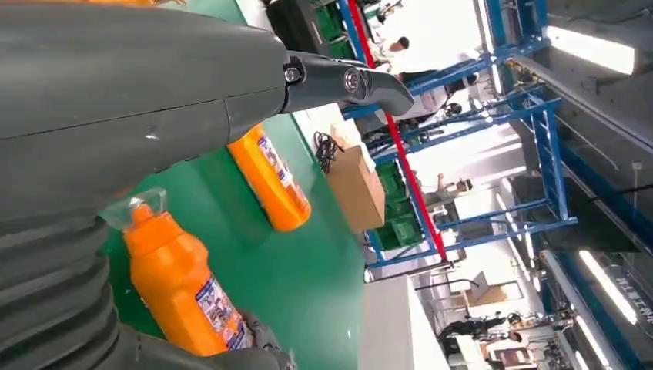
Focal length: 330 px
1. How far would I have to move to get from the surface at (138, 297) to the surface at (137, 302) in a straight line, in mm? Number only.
5
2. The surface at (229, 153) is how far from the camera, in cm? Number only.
58.5
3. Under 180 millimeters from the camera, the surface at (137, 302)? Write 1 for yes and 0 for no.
0
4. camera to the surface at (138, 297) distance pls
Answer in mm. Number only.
352
